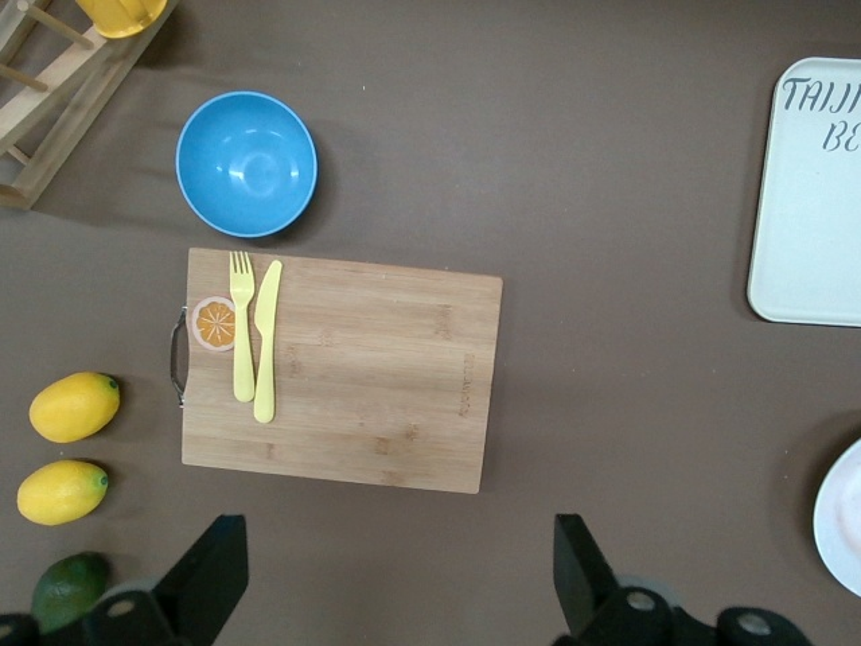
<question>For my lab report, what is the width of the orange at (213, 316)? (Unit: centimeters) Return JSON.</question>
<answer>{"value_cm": 4.7}</answer>
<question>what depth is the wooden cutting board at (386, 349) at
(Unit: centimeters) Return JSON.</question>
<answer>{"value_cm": 55.2}</answer>
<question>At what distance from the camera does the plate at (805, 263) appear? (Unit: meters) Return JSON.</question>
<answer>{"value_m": 0.548}</answer>
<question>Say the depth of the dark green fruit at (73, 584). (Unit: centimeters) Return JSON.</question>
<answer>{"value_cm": 55.0}</answer>
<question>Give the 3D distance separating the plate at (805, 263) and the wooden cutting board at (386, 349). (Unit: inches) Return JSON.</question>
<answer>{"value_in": 17.8}</answer>
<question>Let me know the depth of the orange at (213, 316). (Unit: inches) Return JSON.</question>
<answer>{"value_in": 21.5}</answer>
